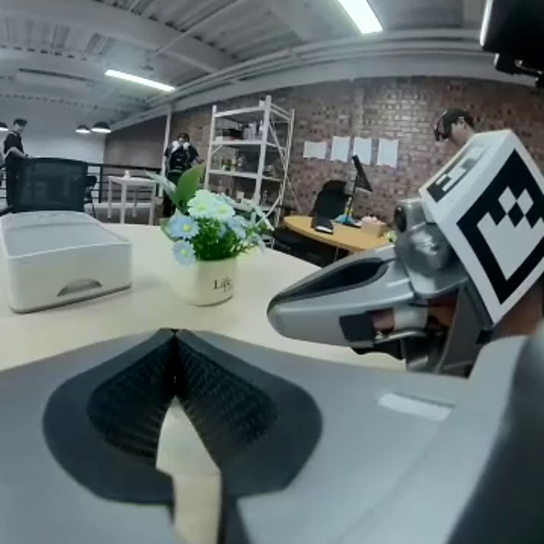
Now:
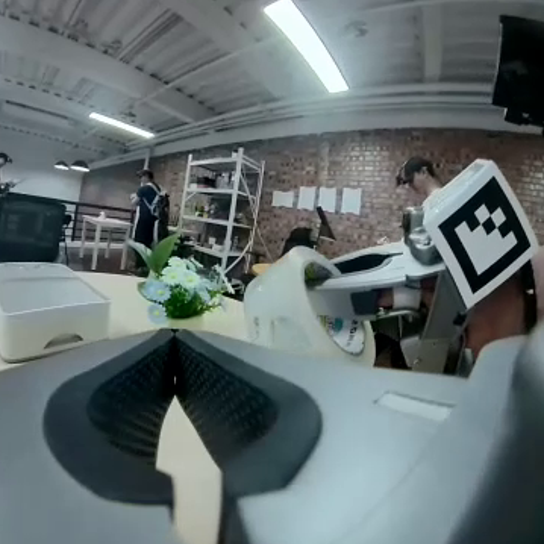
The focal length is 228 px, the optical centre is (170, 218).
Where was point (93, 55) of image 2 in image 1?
[102, 9]
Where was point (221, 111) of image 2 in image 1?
[245, 58]
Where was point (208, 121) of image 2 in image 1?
[231, 70]
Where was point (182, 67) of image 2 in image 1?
[199, 12]
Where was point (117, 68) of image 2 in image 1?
[129, 21]
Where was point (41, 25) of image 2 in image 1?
out of view
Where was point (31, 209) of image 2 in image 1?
[56, 174]
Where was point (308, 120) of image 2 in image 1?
[339, 65]
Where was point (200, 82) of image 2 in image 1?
[220, 27]
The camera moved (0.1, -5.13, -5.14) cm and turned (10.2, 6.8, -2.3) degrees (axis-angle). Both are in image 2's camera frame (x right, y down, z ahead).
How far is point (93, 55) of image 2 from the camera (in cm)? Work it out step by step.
In image 1: (102, 9)
Lens distortion: too large to triangulate
Depth ≈ 253.2 cm
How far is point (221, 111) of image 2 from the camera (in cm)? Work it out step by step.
In image 1: (245, 58)
Lens distortion: too large to triangulate
Depth ≈ 378.5 cm
